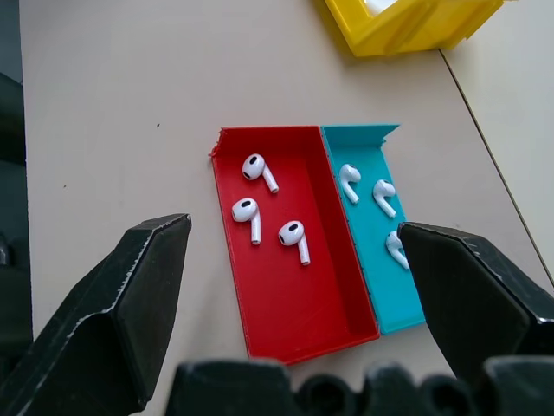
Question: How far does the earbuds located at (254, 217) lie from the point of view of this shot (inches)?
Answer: 9.0 inches

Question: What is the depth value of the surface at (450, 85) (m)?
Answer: 0.360 metres

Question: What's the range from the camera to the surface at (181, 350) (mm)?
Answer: 195 millimetres

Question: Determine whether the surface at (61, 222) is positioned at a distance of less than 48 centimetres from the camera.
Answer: yes

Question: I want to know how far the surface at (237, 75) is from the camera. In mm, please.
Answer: 281 millimetres

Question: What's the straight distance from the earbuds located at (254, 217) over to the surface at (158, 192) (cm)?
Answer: 6.6 centimetres

